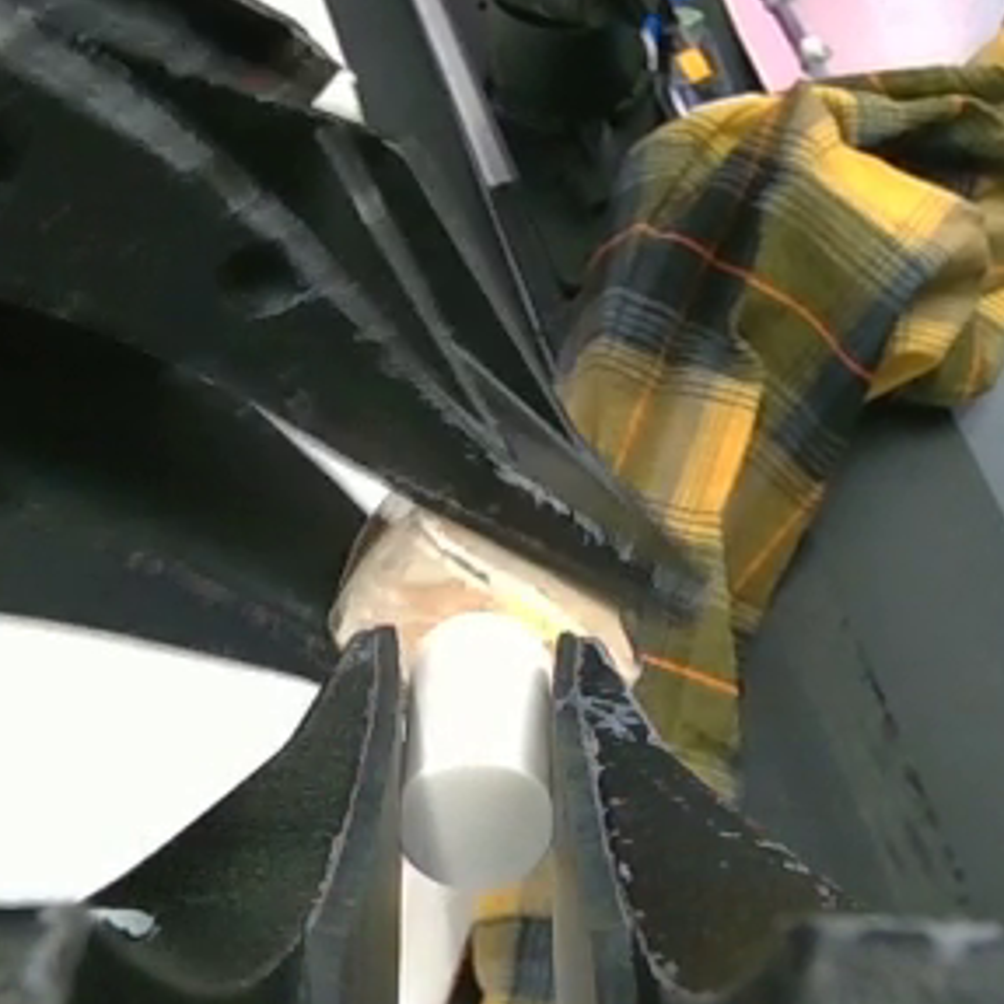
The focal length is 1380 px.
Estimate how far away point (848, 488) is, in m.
0.485
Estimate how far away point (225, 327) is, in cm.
13.8
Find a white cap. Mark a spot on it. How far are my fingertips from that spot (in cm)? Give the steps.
Where the fingertips would meet: at (483, 669), depth ~ 14.9 cm
White cap: at (474, 806), depth ~ 13.2 cm
Ahead = object depth - fingertip depth = 13.2 - 14.9 = -1.7 cm
Right of the fingertips ~ -0.1 cm
Down from the fingertips ~ 1.1 cm
Straight-line distance = sqrt(ahead**2 + right**2 + down**2) = sqrt((-1.7)**2 + (-0.1)**2 + 1.1**2) = 2.0 cm
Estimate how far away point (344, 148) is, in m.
0.167
